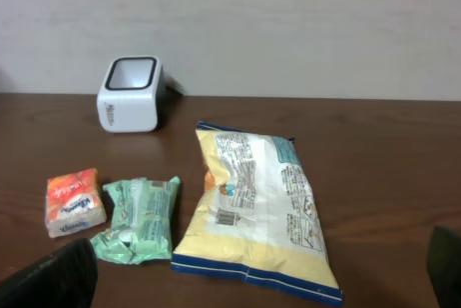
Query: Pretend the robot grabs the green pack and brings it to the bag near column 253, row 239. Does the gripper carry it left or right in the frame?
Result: right
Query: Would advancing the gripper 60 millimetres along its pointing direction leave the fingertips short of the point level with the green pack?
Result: Yes
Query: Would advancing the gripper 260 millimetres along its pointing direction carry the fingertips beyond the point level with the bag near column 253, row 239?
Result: Yes
